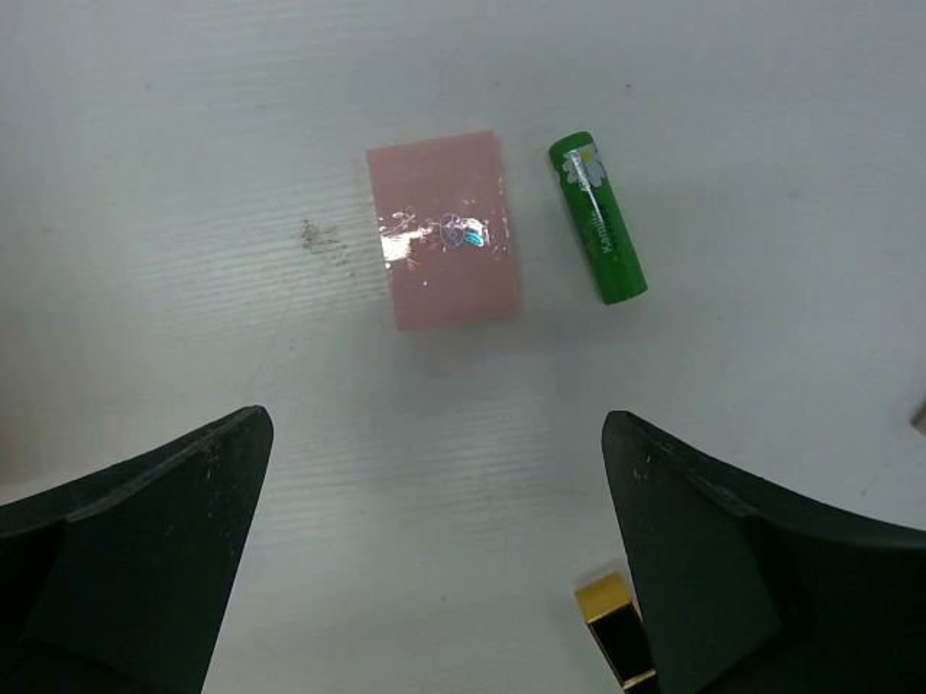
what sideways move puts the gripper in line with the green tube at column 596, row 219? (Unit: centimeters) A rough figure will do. Right 6 cm.
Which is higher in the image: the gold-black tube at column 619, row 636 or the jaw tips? The jaw tips.
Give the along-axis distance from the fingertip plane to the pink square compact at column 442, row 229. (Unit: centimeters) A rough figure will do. 10 cm.
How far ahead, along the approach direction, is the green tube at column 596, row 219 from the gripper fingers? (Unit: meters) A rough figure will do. 0.10 m.
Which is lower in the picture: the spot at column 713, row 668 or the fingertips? The spot at column 713, row 668.
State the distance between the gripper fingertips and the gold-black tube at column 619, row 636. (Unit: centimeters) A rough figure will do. 16 cm.
